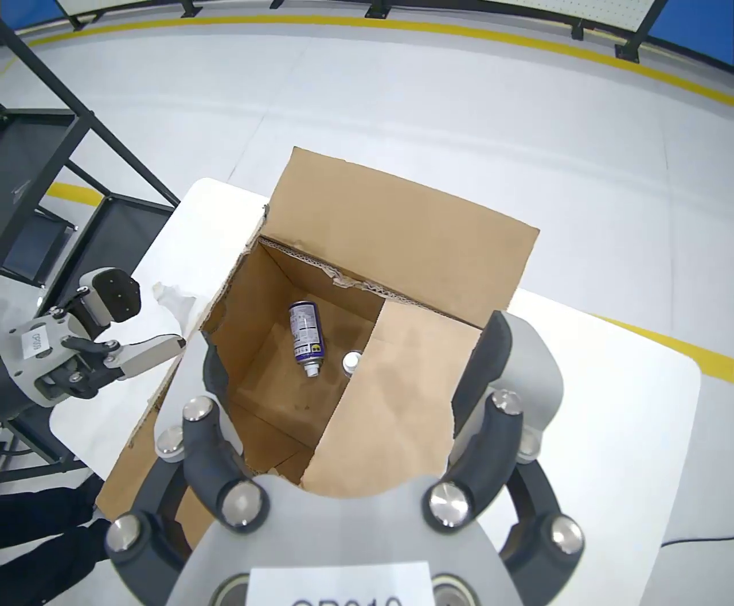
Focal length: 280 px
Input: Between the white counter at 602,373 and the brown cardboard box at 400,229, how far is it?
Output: 0.386 m
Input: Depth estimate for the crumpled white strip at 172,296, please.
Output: 0.524 m
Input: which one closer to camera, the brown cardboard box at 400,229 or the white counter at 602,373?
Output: the brown cardboard box
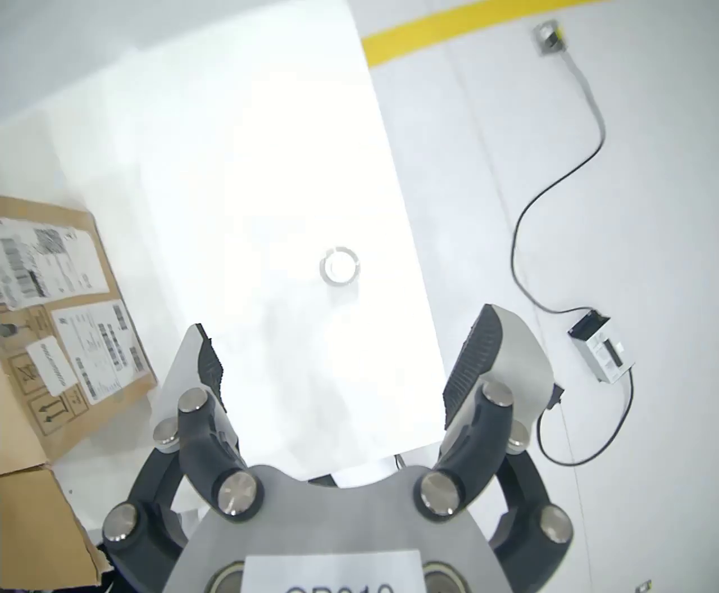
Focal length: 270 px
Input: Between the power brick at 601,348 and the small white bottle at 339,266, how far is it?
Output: 1.146 m
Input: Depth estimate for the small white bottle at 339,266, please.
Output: 0.348 m
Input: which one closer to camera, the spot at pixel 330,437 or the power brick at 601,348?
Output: the spot at pixel 330,437
